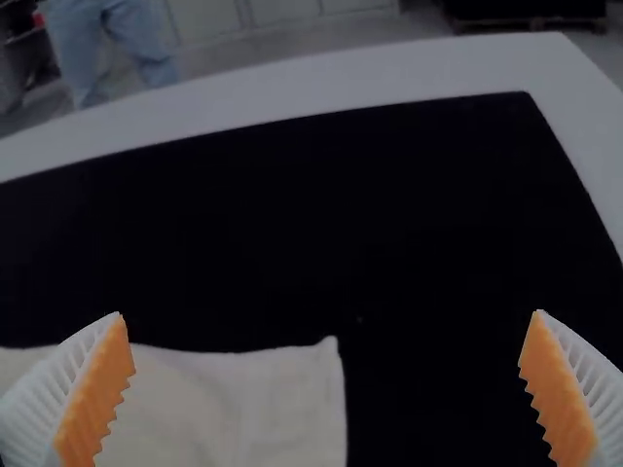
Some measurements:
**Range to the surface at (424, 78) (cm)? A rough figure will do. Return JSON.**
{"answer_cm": 78}

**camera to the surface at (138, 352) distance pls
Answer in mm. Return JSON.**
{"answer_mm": 450}

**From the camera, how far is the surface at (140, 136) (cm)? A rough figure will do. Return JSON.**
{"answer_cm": 82}

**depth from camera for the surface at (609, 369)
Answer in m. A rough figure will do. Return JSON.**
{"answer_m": 0.10}

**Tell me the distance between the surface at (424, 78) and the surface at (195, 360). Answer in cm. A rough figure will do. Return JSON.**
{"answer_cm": 56}

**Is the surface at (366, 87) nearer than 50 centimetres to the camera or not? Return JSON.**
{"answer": false}

